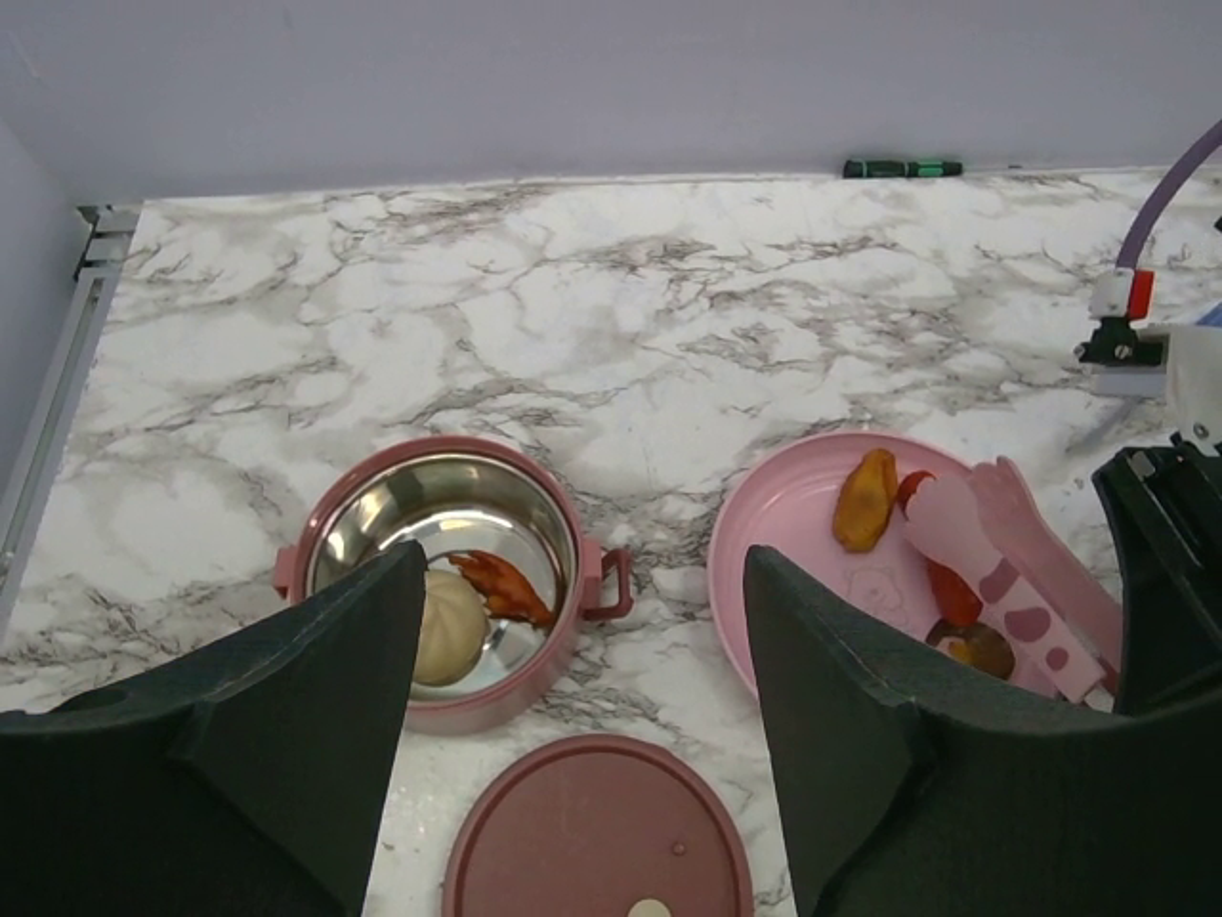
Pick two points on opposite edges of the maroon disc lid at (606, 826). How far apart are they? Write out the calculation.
Real size: about 13.1 cm
Endpoints: (463, 826), (732, 826)
Size in pixels = 732 - 463 = 269 px
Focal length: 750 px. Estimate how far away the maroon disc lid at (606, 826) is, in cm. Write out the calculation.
Distance from the camera = focal length * real size / size in pixels = 750 * 13.1 / 269 = 36.5 cm
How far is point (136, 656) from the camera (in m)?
0.407
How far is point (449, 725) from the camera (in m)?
0.374
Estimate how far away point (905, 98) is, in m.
0.568
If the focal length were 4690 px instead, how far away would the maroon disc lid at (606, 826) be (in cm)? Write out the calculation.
Distance from the camera = focal length * real size / size in pixels = 4690 * 13.1 / 269 = 228.4 cm
